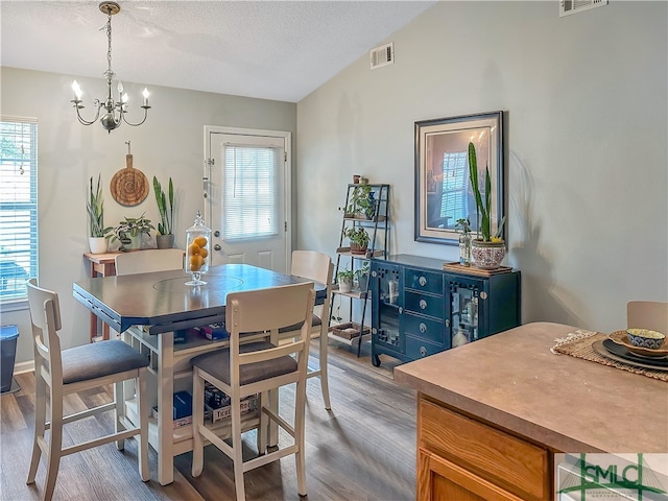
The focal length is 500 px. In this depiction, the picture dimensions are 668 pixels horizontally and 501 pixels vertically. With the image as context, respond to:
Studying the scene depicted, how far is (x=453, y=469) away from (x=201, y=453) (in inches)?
62.7

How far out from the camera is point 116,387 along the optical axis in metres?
2.79

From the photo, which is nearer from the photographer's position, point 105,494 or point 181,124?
point 105,494

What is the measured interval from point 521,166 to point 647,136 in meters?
0.78

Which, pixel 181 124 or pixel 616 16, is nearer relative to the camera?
pixel 616 16

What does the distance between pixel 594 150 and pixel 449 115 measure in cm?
115

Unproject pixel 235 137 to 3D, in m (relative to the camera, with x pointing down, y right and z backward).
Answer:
(-1.12, -0.97, -4.92)

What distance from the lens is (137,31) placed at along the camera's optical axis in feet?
11.4

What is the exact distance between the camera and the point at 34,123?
150 inches

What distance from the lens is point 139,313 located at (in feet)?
6.88

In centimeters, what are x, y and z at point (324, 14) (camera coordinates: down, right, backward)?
(-172, -7, -363)

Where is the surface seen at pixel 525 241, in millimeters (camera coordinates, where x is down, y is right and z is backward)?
(-61, 1327, -3451)

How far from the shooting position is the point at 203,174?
15.6 ft

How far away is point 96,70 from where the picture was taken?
12.9 ft

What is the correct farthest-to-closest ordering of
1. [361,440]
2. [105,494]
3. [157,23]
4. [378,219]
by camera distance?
[378,219] → [157,23] → [361,440] → [105,494]

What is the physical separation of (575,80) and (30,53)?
370 cm

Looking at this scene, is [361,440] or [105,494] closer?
[105,494]

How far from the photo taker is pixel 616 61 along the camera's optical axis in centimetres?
292

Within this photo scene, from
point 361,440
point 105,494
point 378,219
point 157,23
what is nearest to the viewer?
point 105,494

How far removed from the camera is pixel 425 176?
13.3ft

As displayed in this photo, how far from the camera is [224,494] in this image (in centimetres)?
231

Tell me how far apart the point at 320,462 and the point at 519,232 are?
204cm

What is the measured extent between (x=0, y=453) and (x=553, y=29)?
408cm
